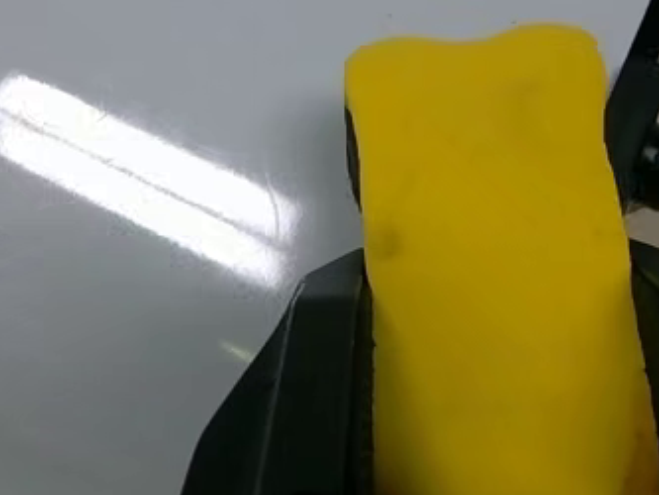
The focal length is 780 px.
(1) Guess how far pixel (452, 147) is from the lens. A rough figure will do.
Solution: about 0.10 m
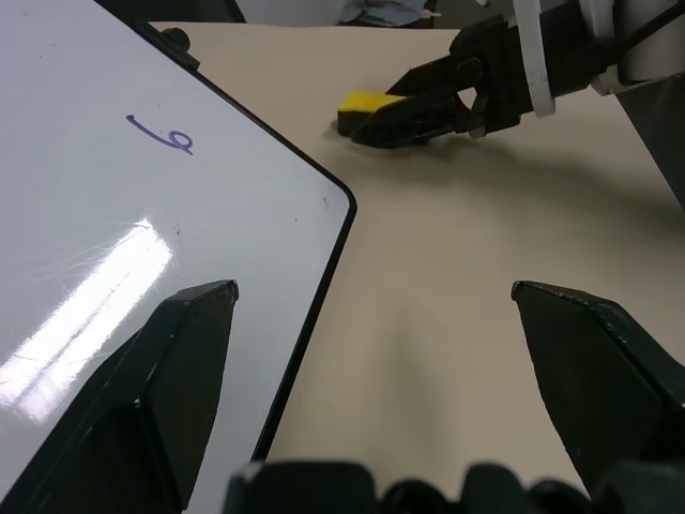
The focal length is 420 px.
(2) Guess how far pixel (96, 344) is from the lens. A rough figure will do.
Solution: about 0.12 m
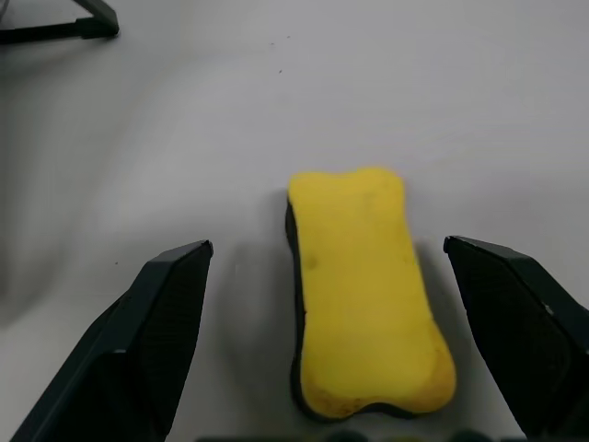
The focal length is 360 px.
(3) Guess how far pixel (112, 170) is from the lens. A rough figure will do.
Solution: about 0.13 m
